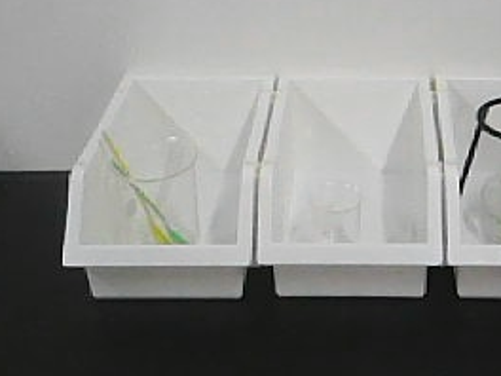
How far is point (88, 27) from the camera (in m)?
0.935
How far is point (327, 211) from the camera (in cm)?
90.2
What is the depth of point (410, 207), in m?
0.931
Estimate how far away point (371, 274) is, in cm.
79.3
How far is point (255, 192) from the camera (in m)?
0.785
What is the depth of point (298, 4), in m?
0.927
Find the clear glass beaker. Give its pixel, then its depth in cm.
(167, 164), 97.1 cm
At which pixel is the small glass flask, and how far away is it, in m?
(334, 219), 0.897 m
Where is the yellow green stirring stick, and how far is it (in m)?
(158, 221), 0.863 m
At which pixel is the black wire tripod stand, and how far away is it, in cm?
(484, 130), 95.4 cm
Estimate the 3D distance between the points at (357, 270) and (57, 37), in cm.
39.7
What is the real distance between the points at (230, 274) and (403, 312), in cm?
15.2
